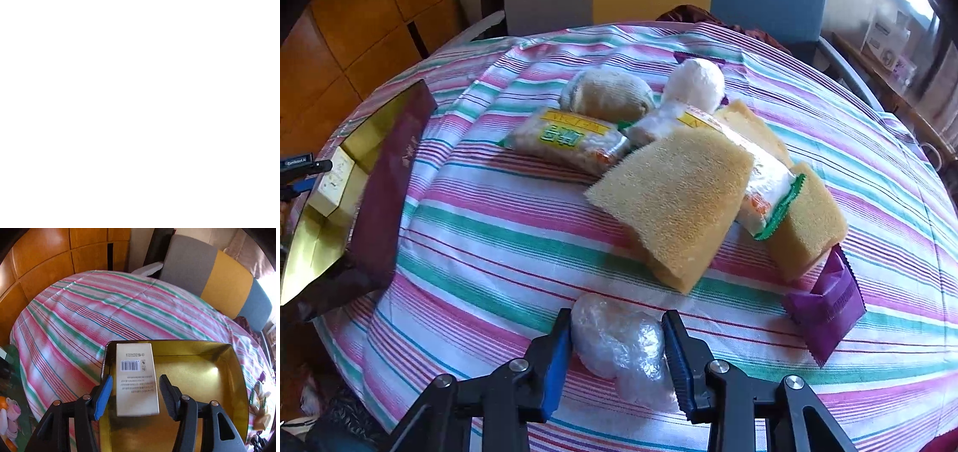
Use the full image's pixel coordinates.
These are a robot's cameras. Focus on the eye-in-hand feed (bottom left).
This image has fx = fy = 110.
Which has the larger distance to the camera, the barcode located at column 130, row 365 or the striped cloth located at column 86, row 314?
striped cloth
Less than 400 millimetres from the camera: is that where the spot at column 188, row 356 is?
yes
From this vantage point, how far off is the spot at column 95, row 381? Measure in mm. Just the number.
172
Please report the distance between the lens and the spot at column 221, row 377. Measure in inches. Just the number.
7.3
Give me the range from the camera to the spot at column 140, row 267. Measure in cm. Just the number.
97.1
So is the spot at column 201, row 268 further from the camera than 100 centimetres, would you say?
no
